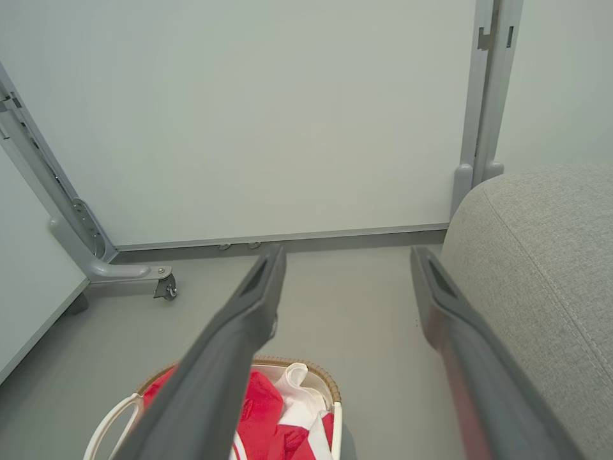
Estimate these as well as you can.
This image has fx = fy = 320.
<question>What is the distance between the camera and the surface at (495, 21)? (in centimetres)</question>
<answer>52.9 centimetres</answer>
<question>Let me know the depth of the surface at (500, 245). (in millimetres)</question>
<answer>336 millimetres</answer>
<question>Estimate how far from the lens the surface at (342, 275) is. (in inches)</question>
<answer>30.7 inches</answer>
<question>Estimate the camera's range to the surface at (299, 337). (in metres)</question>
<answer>0.657 metres</answer>
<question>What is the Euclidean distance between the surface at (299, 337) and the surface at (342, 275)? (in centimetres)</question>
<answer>19.5 centimetres</answer>
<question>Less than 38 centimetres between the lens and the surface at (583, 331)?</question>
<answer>yes</answer>
